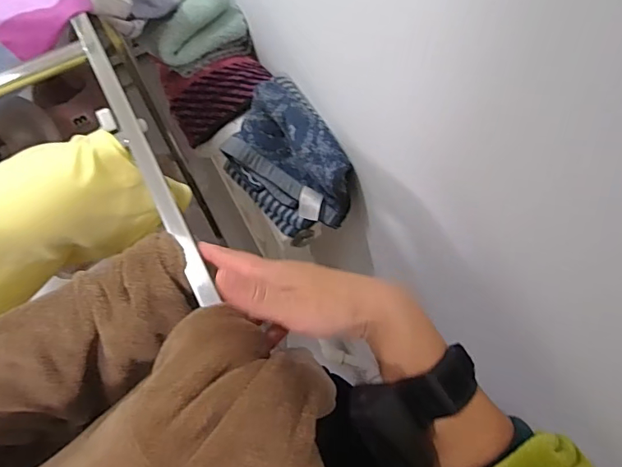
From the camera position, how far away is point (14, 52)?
0.505 metres

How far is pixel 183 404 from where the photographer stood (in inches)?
12.44

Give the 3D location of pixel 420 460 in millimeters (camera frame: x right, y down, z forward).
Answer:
(74, 154, 327)

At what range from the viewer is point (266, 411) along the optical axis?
1.008ft

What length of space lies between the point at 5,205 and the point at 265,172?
34.2 centimetres

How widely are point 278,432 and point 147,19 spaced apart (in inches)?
22.77

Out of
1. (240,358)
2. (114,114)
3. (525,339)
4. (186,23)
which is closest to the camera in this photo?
(240,358)

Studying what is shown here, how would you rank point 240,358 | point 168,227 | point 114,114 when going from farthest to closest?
point 114,114 → point 168,227 → point 240,358

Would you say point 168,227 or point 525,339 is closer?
point 168,227

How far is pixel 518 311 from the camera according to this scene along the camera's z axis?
532mm

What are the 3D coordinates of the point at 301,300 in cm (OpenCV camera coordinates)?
(-0.6, 4.3, 31.1)

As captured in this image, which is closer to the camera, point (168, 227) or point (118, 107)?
point (168, 227)

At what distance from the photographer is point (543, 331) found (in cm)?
49.6

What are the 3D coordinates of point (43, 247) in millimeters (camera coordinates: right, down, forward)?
(-243, 13, 437)

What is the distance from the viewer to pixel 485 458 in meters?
0.322

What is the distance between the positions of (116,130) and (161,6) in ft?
0.984

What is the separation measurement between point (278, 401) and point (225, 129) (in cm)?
49.1

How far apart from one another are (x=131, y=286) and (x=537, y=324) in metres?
0.402

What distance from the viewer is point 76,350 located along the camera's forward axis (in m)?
0.371

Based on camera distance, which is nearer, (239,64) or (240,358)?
(240,358)

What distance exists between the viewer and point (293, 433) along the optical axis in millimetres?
309

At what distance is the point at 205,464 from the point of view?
0.976 feet

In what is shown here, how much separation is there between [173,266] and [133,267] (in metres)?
0.029
